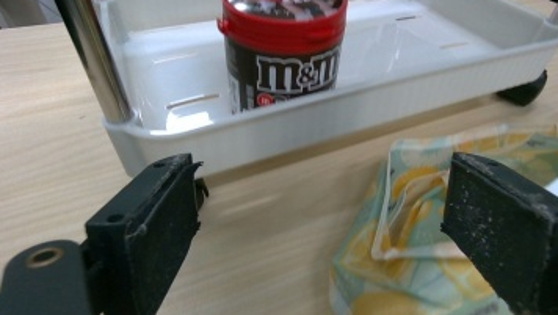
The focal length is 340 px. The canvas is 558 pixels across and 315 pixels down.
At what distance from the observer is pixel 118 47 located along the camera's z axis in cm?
24.5

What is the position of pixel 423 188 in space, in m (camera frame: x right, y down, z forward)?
(0.084, 0.018, 0.193)

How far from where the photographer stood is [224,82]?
0.816 ft

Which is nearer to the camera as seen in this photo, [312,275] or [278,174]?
[312,275]

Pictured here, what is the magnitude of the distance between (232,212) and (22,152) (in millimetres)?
159

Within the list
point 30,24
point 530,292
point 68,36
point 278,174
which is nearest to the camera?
point 530,292

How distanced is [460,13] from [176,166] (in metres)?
0.342

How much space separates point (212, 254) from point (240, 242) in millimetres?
17

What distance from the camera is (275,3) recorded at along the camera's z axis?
0.538 ft

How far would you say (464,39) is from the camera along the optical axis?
30.7 cm

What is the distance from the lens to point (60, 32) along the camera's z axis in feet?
1.248

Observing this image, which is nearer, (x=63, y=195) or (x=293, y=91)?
(x=293, y=91)

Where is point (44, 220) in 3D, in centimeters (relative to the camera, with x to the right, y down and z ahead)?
(-13.7, 3.7, 20.6)

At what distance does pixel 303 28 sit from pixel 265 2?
26 millimetres

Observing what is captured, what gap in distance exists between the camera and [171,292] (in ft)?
0.582

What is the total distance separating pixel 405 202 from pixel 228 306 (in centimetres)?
10.9

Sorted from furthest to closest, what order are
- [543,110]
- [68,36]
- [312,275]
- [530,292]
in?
[68,36] > [543,110] > [312,275] > [530,292]

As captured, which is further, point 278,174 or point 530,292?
point 278,174

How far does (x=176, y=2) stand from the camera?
302 millimetres

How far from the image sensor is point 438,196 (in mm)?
185

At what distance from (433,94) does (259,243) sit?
0.471 feet

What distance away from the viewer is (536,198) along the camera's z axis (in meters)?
0.070

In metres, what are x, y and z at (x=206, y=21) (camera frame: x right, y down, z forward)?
(-0.069, -0.129, 0.321)
